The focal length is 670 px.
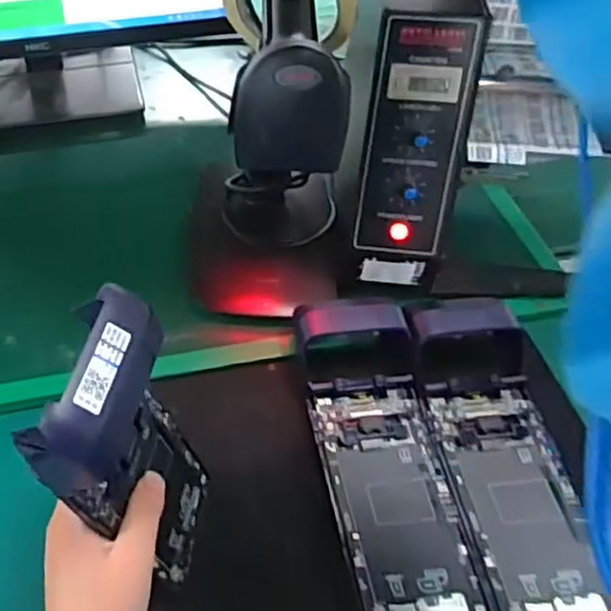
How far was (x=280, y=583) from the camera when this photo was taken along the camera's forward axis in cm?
49.8

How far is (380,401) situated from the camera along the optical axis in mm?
535

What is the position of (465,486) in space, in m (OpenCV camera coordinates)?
(0.100, 0.115, 0.510)

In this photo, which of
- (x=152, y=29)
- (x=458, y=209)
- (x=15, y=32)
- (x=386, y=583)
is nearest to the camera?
(x=386, y=583)

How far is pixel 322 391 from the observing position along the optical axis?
0.520m

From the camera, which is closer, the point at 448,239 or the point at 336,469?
the point at 336,469

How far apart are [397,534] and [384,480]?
0.034m

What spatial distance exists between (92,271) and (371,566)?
0.298 metres

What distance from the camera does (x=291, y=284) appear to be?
58.2 centimetres

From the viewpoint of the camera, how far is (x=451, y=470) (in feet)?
1.689

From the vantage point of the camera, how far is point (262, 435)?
515 mm

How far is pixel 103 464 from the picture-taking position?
282 mm

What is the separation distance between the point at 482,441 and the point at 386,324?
100mm

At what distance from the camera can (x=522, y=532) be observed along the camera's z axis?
502mm

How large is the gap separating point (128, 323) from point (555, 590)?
332 millimetres

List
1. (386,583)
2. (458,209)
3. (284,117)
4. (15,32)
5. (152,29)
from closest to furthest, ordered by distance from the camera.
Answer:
(284,117), (386,583), (458,209), (15,32), (152,29)

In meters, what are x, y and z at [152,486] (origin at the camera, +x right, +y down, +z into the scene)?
(-0.088, 0.098, 0.385)

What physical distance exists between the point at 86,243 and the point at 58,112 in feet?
0.827

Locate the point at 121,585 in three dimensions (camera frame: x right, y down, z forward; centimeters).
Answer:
(-9.5, 13.8, 35.2)

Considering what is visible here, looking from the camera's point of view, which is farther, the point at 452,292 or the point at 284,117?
the point at 452,292

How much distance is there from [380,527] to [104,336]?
0.869 feet

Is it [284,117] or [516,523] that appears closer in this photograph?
[284,117]

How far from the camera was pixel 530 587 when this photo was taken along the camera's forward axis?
0.484m
